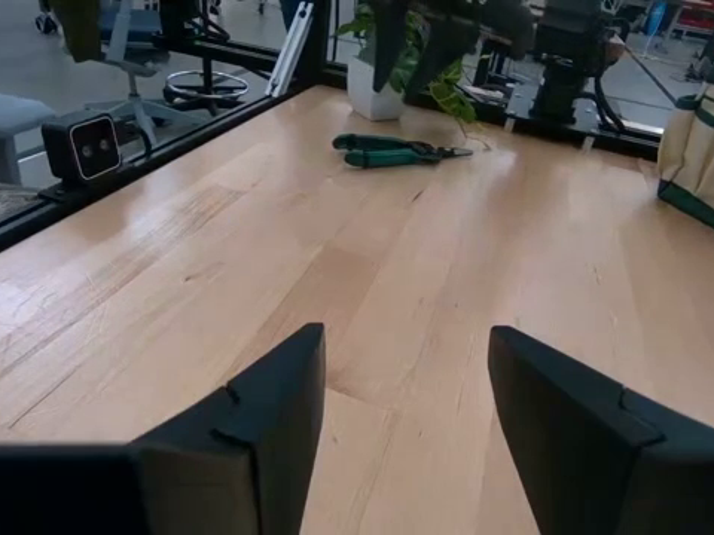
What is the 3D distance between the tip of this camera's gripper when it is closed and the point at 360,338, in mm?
183

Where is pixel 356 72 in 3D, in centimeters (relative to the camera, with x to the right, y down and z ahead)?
(-0.1, -24.3, 59.5)

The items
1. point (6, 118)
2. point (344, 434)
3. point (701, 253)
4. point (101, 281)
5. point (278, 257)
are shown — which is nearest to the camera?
point (344, 434)

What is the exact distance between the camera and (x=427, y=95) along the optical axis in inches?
26.69

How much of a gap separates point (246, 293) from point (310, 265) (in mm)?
53

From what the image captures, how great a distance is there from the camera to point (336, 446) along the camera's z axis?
227 millimetres

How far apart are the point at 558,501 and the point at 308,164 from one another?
441 millimetres

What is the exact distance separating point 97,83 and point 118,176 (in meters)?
3.09

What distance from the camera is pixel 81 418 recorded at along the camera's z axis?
225mm

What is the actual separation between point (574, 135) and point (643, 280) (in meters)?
0.32

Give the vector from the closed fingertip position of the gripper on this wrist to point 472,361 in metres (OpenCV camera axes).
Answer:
(0.055, 0.038, 0.174)

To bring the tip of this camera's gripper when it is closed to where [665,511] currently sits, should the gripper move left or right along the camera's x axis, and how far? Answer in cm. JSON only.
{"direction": "right", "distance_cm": 2.1}

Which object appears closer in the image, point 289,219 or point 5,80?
point 289,219

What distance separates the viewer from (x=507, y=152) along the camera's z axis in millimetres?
581

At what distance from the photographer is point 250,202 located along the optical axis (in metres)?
0.41

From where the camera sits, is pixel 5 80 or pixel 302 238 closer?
pixel 302 238

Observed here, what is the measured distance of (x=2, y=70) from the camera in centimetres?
298.3

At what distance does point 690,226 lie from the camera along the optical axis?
47.1 cm

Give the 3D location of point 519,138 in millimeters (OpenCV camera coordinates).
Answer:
(215, -170, 628)

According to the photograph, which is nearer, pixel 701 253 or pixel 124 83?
pixel 701 253

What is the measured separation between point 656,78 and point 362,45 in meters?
4.78

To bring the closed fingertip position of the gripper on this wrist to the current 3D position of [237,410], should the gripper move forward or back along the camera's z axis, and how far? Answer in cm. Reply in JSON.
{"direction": "back", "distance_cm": 4.2}

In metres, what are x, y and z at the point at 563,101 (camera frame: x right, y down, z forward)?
(0.278, -0.224, 0.638)

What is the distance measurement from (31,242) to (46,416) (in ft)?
0.52

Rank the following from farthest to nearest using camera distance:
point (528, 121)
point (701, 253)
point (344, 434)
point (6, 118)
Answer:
point (6, 118) > point (528, 121) > point (701, 253) > point (344, 434)

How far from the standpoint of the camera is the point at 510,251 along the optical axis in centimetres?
39.1

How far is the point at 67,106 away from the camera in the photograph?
8.657 feet
